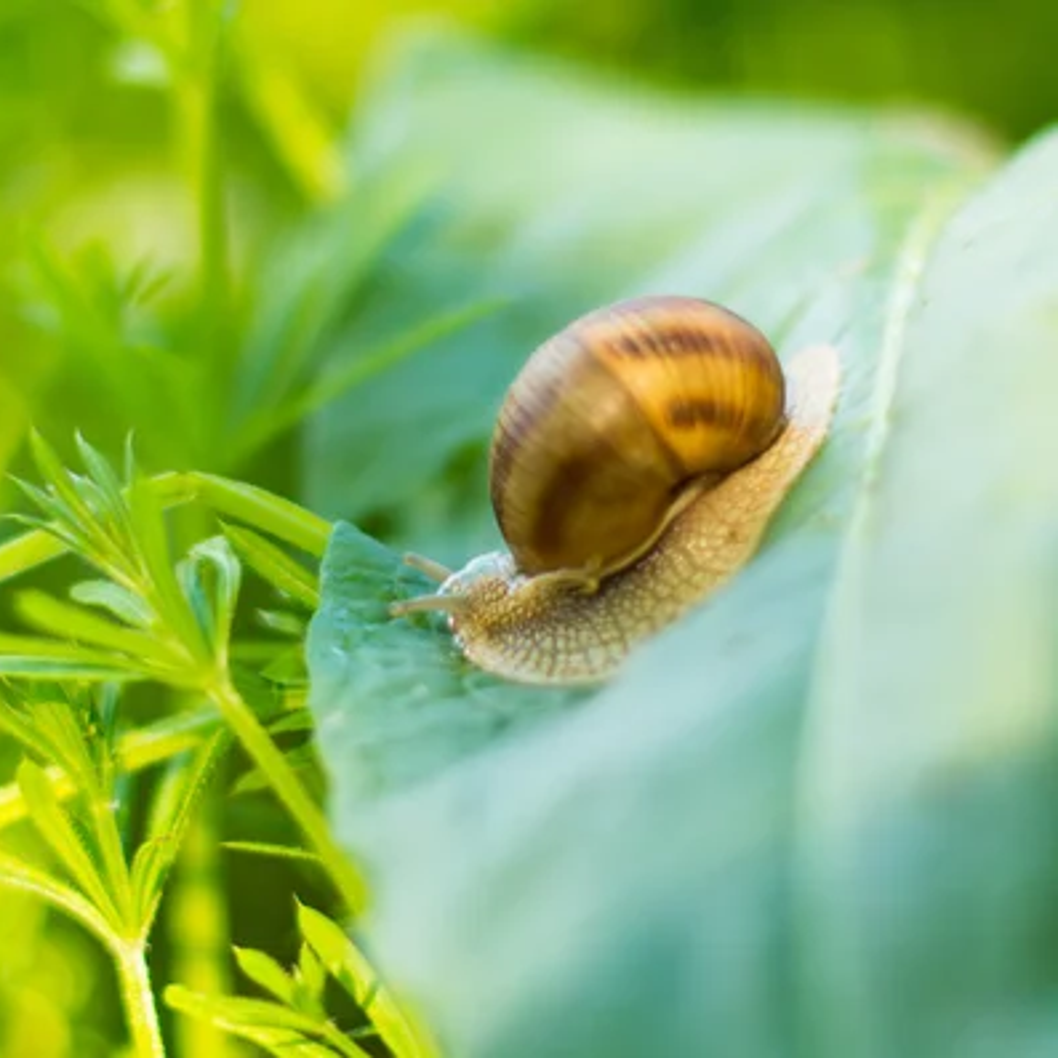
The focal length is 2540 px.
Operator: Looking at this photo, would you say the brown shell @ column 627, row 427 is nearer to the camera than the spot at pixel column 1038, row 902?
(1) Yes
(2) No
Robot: (2)
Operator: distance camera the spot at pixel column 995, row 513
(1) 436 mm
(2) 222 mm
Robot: (2)
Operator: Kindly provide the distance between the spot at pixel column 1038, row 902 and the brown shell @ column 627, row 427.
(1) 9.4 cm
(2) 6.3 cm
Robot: (1)
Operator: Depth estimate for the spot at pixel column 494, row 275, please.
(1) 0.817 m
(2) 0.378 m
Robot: (2)
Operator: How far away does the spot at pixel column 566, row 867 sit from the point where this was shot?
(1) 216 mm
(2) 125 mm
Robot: (1)
